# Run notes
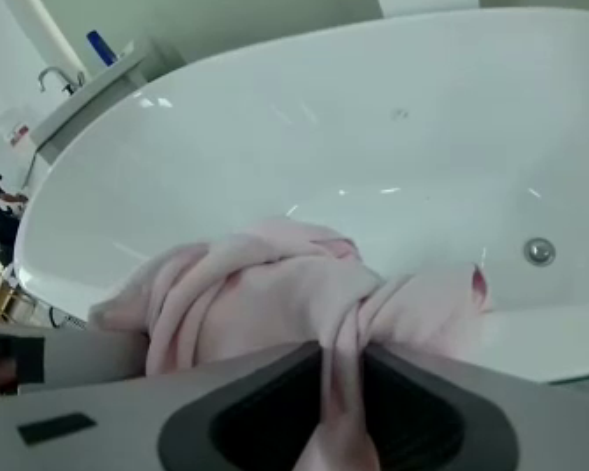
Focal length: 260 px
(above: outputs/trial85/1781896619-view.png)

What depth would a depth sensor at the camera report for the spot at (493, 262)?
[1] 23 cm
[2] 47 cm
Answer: 2
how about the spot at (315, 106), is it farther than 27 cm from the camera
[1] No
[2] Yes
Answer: 2
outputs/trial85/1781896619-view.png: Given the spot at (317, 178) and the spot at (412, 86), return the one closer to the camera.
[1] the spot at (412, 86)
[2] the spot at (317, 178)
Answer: 1
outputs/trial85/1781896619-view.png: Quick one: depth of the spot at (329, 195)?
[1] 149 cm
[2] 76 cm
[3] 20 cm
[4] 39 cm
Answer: 2
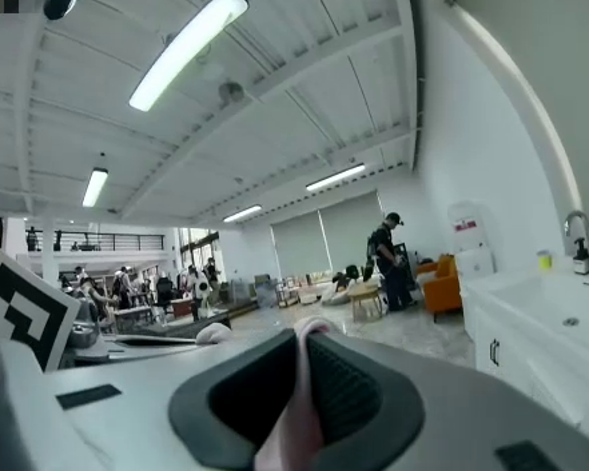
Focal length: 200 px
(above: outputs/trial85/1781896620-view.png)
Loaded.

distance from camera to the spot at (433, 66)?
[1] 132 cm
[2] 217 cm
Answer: 1
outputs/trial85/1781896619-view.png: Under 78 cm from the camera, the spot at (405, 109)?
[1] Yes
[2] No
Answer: 1
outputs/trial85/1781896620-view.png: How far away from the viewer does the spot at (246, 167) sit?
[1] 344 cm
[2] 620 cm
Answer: 1
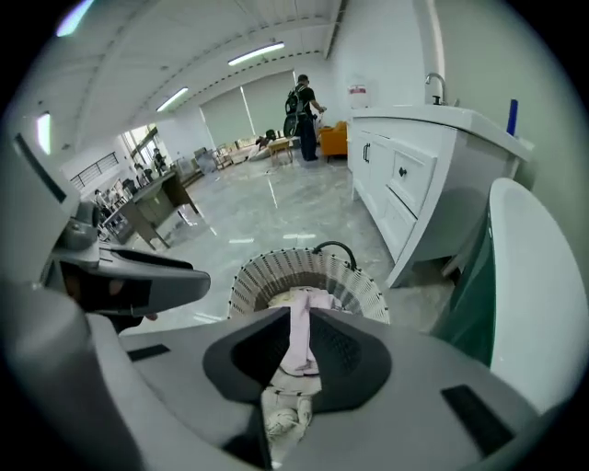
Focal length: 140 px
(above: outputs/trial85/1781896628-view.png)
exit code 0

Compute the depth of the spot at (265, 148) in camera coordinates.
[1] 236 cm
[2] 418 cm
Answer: 2
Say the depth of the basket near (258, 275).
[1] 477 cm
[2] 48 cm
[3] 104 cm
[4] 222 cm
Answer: 2
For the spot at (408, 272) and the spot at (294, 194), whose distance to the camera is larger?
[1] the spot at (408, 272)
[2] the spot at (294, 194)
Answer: 2
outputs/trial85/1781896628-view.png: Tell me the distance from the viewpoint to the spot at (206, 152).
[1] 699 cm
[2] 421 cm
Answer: 2
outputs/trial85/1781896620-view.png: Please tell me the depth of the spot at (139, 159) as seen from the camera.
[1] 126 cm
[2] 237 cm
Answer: 2
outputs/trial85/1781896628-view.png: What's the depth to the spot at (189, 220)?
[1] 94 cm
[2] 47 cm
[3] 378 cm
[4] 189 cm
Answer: 4
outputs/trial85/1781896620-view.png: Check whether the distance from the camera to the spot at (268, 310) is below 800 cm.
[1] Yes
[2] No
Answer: 1
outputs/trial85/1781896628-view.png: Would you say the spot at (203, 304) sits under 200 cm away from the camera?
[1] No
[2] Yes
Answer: 2
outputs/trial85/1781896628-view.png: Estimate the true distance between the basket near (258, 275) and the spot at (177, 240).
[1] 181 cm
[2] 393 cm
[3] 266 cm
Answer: 1
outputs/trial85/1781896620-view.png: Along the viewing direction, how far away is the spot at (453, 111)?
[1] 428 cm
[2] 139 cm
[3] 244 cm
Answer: 2
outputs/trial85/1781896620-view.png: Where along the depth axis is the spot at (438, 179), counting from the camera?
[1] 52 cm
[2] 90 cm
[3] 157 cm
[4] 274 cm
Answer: 4
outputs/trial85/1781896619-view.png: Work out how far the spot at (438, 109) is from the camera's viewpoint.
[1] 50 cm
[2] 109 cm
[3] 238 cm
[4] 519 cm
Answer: 1
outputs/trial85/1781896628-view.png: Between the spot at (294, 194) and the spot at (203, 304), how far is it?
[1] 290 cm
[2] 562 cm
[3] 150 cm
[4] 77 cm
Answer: 3
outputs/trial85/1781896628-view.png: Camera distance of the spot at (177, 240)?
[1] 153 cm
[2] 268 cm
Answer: 1
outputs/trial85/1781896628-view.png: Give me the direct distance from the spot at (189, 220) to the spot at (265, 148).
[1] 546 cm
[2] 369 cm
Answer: 2
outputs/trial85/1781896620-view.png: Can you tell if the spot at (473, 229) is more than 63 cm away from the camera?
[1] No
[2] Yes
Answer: 2
